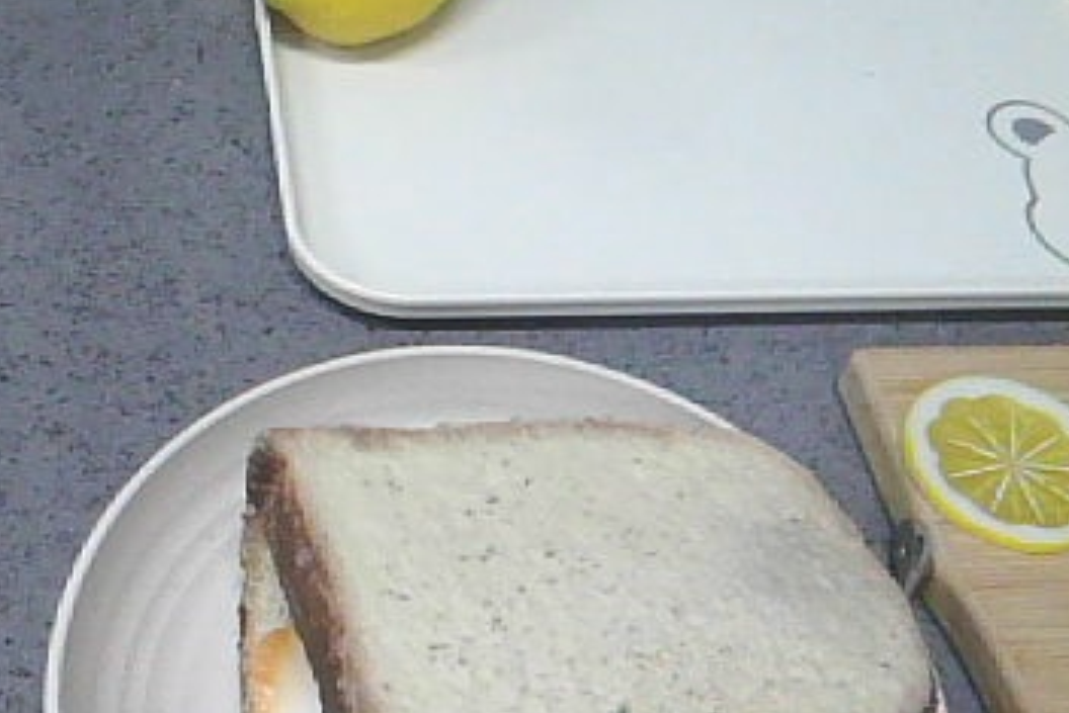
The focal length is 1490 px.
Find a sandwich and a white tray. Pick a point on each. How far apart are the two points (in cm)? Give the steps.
Sandwich: pixel (478, 593), depth ≈ 30.8 cm
White tray: pixel (782, 77), depth ≈ 53.4 cm
Offset in the image plane ≈ 20.1 cm
Depth offset = 53.4 - 30.8 = 22.6 cm
Total distance = √(offset in the image plane² + depth offset²) = √(20.1² + 22.6²) = 30.2 cm
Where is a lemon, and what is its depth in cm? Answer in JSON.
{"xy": [1003, 456], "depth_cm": 40.2}
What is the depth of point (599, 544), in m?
0.33
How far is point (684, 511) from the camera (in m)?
0.34
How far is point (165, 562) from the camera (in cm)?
35.1
